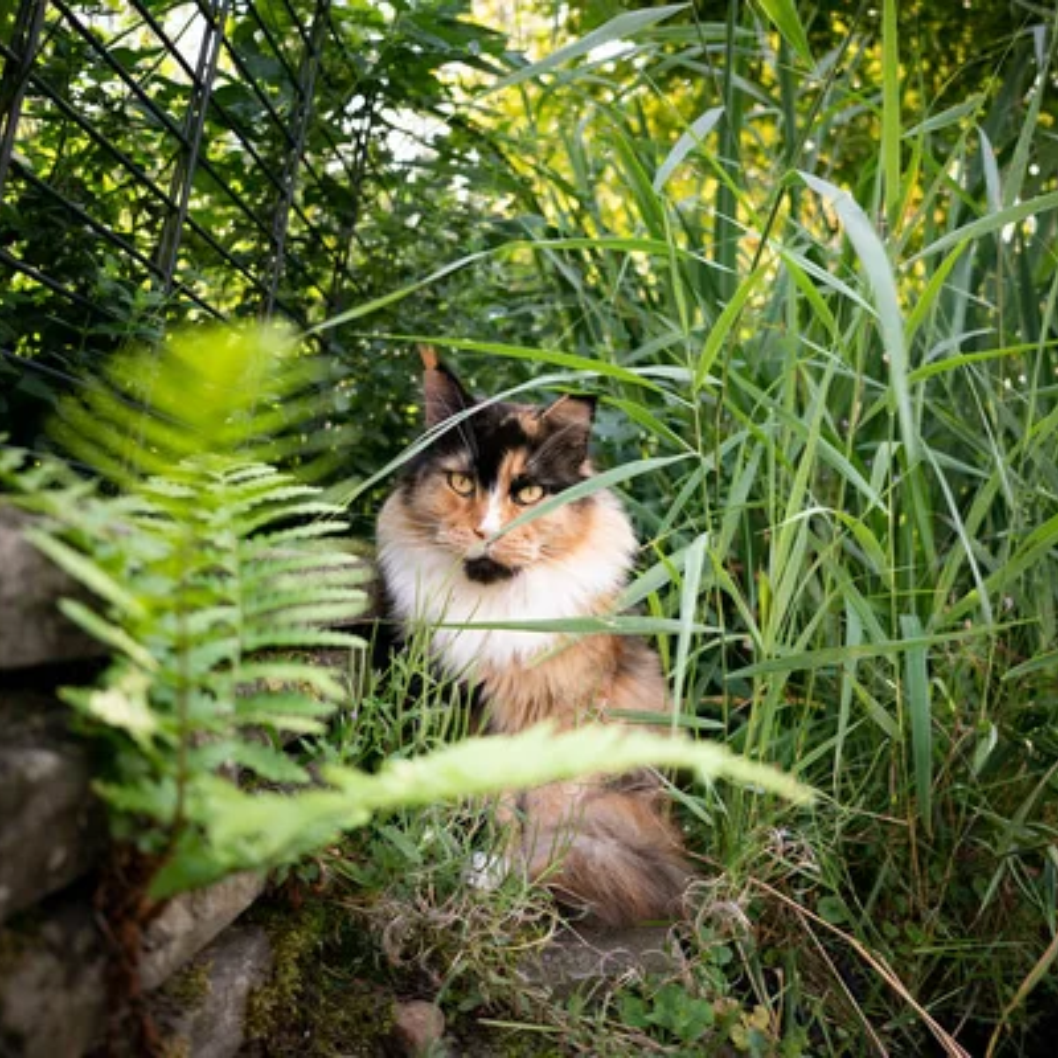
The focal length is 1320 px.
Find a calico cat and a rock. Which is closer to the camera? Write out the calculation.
Calico cat: at (535, 667), depth ≈ 109.4 cm
Rock: at (601, 958), depth ≈ 90.9 cm
Compare the depths: 90.9 < 109.4
Answer: rock
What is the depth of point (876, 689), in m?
1.038
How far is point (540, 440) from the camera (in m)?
1.189
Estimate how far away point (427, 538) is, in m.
1.189
